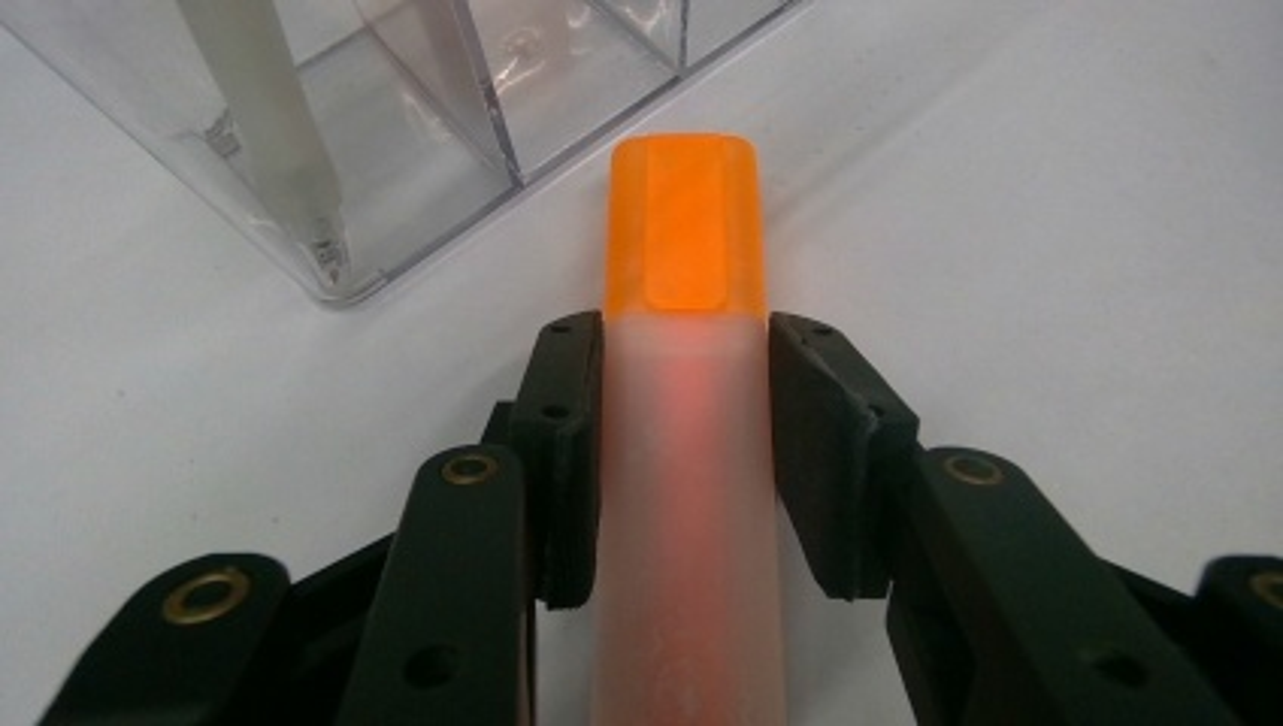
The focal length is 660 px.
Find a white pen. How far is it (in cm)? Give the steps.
Pixel: (273, 122)
Opposite edges: (242, 147), (312, 119)
Apparent span = sqrt((312 - 242)^2 + (147 - 119)^2) = 75 px
Real span: about 1.0 cm
Depth = focal length * real span / apparent span = 660 * 1.0 / 75 = 8.8 cm
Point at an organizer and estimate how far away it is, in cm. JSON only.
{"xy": [455, 137], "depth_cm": 13.3}
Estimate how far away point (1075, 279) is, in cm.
11.9
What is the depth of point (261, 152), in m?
0.09
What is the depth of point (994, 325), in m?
0.12
